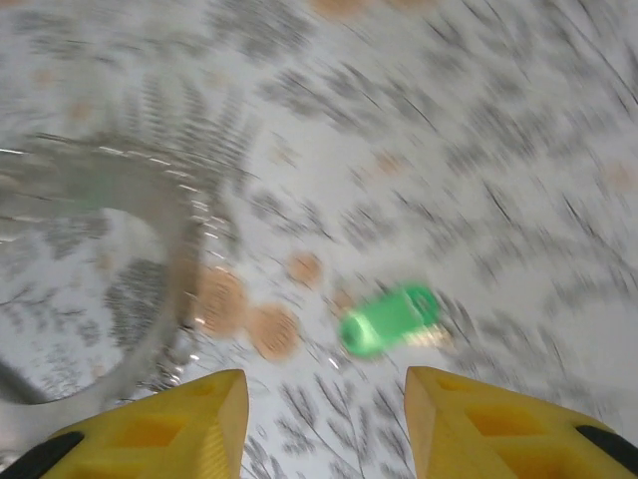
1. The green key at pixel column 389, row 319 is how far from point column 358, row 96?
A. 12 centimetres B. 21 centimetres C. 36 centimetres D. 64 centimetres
A
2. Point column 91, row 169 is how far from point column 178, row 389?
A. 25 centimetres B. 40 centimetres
A
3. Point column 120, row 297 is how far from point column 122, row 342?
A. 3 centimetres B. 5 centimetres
A
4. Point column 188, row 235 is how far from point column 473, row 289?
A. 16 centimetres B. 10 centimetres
A
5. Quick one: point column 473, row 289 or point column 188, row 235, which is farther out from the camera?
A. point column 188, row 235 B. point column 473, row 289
A
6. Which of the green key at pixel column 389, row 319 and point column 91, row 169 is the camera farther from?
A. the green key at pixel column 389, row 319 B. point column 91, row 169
B
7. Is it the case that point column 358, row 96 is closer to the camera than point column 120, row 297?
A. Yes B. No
A
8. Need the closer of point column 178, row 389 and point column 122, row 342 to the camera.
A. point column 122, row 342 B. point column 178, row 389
B
